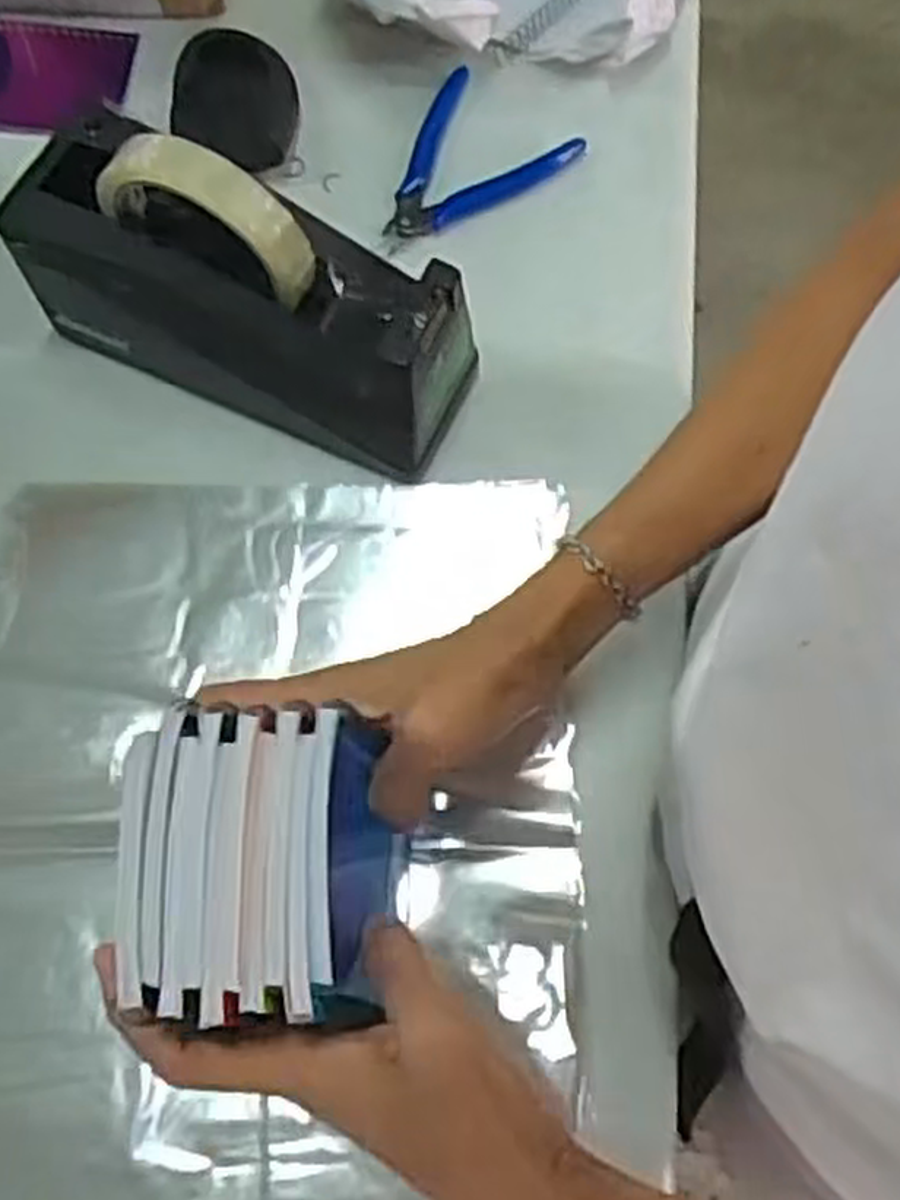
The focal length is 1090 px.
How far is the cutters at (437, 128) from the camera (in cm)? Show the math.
Edge pixels: (384, 235), (586, 141)
Physical span ≈ 12.2 cm
Span in the image = sqrt((586 - 384)^2 + (235 - 141)^2) = 223 px
Depth = focal length * physical span / span in the image = 1090 * 12.2 / 223 = 59.6 cm
